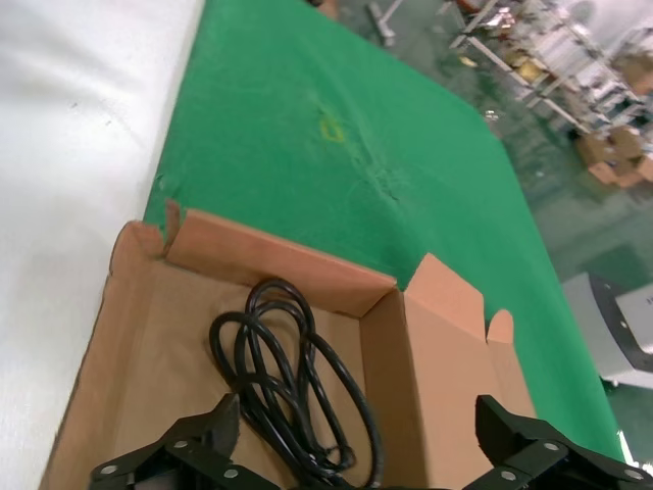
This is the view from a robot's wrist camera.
### Between the surface at (x=518, y=254) and the surface at (x=153, y=37), what's closest to the camera?
It's the surface at (x=153, y=37).

### depth from camera for the surface at (x=632, y=85)
That's 387.1 centimetres.

### How much extra depth does the surface at (x=462, y=18) have over the surface at (x=116, y=364)?
Something like 405.8 centimetres.

### Need to know the nearer one: the surface at (x=151, y=206) or the surface at (x=497, y=66).
Closer: the surface at (x=151, y=206)

### What's the spatial distance between the surface at (x=518, y=254) and the surface at (x=116, y=364)?
Best guess: 55.0 centimetres.

